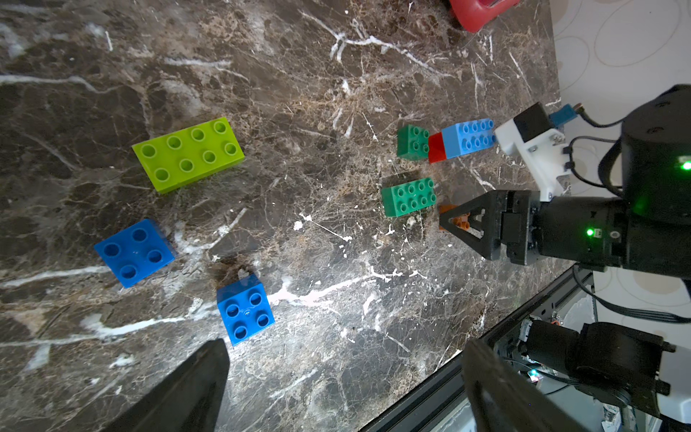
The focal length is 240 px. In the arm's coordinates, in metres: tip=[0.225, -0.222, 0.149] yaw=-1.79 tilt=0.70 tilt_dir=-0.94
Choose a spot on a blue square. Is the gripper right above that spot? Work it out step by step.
Blue square: pixel (245, 308)
Going straight down, the gripper lands at: (266, 282)
Error right in the image ≈ -0.023 m
Error up in the image ≈ -0.007 m
Image right, in the arm's axes = (cos(yaw), sin(yaw)) = (cos(-1.79), sin(-1.79)) = (-0.217, -0.976)
Image up, in the arm's axes = (-sin(yaw), cos(yaw)) = (0.976, -0.217)
Move = error right × image right + error up × image up = -0.023 × (-0.217, -0.976) + (-0.007) × (0.976, -0.217) = (-0.002, 0.024) m
Target = tip + move = (0.225, -0.222) + (-0.002, 0.024) = (0.223, -0.198) m
Distance to move = √((-0.002)² + 0.024²) = 0.024 m
Lined up (within 0.02 m)? 0.024 ≥ 0.02, so no
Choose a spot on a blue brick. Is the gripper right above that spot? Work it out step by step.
Blue brick: pixel (467, 136)
Going straight down, the gripper lands at: (266, 282)
Error right in the image ≈ 0.202 m
Error up in the image ≈ 0.138 m
Image right, in the arm's axes = (cos(yaw), sin(yaw)) = (cos(-1.79), sin(-1.79)) = (-0.217, -0.976)
Image up, in the arm's axes = (-sin(yaw), cos(yaw)) = (0.976, -0.217)
Move = error right × image right + error up × image up = 0.202 × (-0.217, -0.976) + 0.138 × (0.976, -0.217) = (0.091, -0.227) m
Target = tip + move = (0.225, -0.222) + (0.091, -0.227) = (0.316, -0.449) m
Distance to move = √(0.091² + (-0.227)²) = 0.245 m
Lined up (within 0.02 m)? 0.245 ≥ 0.02, so no
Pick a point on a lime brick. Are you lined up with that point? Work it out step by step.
Lime brick: pixel (189, 153)
Going straight down, the gripper lands at: (266, 282)
Error right in the image ≈ -0.059 m
Error up in the image ≈ 0.096 m
Image right, in the arm's axes = (cos(yaw), sin(yaw)) = (cos(-1.79), sin(-1.79)) = (-0.217, -0.976)
Image up, in the arm's axes = (-sin(yaw), cos(yaw)) = (0.976, -0.217)
Move = error right × image right + error up × image up = -0.059 × (-0.217, -0.976) + 0.096 × (0.976, -0.217) = (0.106, 0.037) m
Target = tip + move = (0.225, -0.222) + (0.106, 0.037) = (0.331, -0.185) m
Distance to move = √(0.106² + 0.037²) = 0.112 m
Lined up (within 0.02 m)? 0.112 ≥ 0.02, so no
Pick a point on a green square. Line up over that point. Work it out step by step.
Green square: pixel (413, 142)
Going straight down, the gripper lands at: (266, 282)
Error right in the image ≈ 0.161 m
Error up in the image ≈ 0.138 m
Image right, in the arm's axes = (cos(yaw), sin(yaw)) = (cos(-1.79), sin(-1.79)) = (-0.217, -0.976)
Image up, in the arm's axes = (-sin(yaw), cos(yaw)) = (0.976, -0.217)
Move = error right × image right + error up × image up = 0.161 × (-0.217, -0.976) + 0.138 × (0.976, -0.217) = (0.100, -0.187) m
Target = tip + move = (0.225, -0.222) + (0.100, -0.187) = (0.325, -0.409) m
Distance to move = √(0.100² + (-0.187)²) = 0.212 m
Lined up to begin with (within 0.02 m)? 0.212 ≥ 0.02, so no
